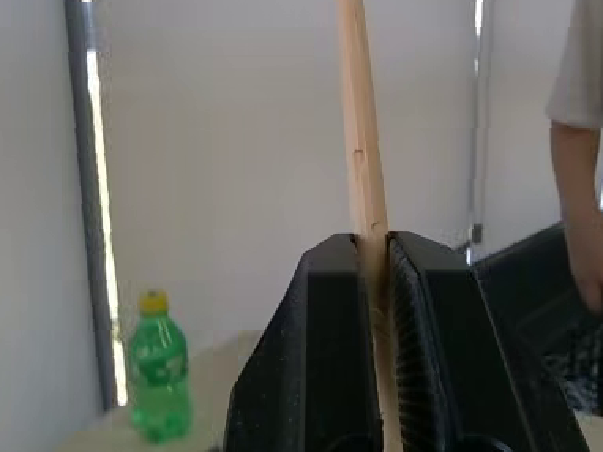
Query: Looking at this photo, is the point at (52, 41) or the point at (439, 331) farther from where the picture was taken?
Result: The point at (52, 41).
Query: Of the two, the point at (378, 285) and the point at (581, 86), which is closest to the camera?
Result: The point at (378, 285).
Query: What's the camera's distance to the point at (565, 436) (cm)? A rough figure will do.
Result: 6 cm.
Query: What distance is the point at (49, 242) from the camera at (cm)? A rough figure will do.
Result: 88 cm.
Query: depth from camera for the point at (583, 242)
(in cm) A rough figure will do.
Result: 89 cm.
